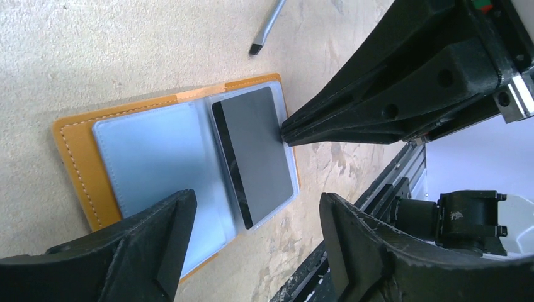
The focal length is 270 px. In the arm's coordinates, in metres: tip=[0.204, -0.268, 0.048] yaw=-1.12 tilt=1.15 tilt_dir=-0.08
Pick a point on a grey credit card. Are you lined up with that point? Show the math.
Grey credit card: pixel (245, 116)
Where the gripper would land if it went straight down: (221, 194)
Gap right in the image ≈ 0.013 m
Gap up in the image ≈ 0.049 m
Image right, in the arm's axes = (cos(yaw), sin(yaw)) = (cos(-1.12), sin(-1.12)) = (0.436, -0.900)
Image up, in the arm's axes = (-sin(yaw), cos(yaw)) = (0.900, 0.436)
Move = gap right × image right + gap up × image up = 0.013 × (0.436, -0.900) + 0.049 × (0.900, 0.436) = (0.050, 0.010) m
Target = tip + move = (0.204, -0.268) + (0.050, 0.010) = (0.254, -0.258) m
Length of the move = √(0.050² + 0.010²) = 0.051 m
Lined up (within 0.02 m)? 0.051 ≥ 0.02, so no
